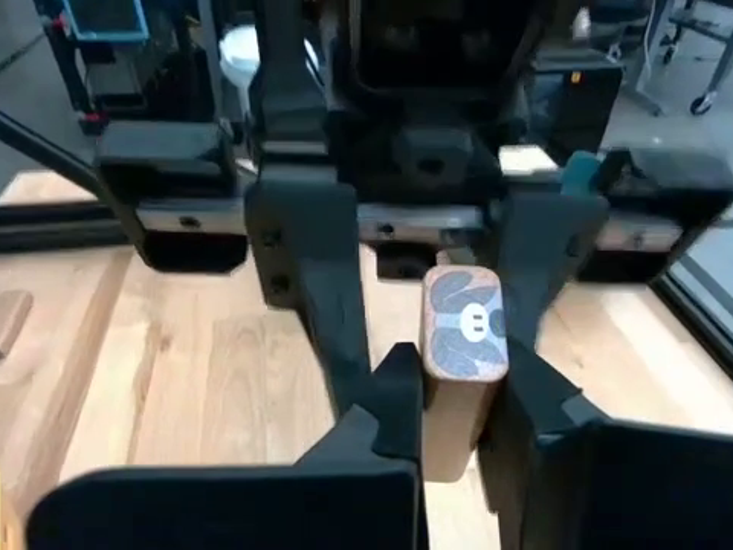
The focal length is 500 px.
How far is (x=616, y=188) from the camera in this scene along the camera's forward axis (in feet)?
0.466

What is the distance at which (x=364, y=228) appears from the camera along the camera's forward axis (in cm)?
15.6

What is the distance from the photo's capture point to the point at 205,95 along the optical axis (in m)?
2.786

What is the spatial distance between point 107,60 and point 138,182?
8.791 ft

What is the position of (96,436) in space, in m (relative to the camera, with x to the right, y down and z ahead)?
(-0.200, 0.120, 0.369)

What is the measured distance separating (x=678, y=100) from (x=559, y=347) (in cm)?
370.1

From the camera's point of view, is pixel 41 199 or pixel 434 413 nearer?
pixel 434 413

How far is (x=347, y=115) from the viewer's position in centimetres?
14.4

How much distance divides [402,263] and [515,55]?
0.240ft

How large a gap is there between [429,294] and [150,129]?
9.3 centimetres

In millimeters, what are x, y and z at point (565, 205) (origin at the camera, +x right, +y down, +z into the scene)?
(53, -18, 130)

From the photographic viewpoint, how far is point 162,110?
8.761ft

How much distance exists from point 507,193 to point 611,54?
4.022m

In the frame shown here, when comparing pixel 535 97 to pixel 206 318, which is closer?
pixel 206 318

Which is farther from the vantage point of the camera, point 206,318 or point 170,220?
point 206,318

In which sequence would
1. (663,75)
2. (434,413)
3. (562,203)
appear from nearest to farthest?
1. (434,413)
2. (562,203)
3. (663,75)

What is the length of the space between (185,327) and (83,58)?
2.432 metres

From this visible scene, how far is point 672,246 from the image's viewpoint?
158 mm

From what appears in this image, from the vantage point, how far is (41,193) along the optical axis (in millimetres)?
620

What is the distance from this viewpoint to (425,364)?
0.298 ft

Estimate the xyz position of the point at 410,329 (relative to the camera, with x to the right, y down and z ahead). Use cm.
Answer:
(4.1, 5.0, 45.9)

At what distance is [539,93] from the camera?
87.87 inches

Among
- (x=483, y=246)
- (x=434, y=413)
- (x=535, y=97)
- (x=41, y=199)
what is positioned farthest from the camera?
(x=535, y=97)
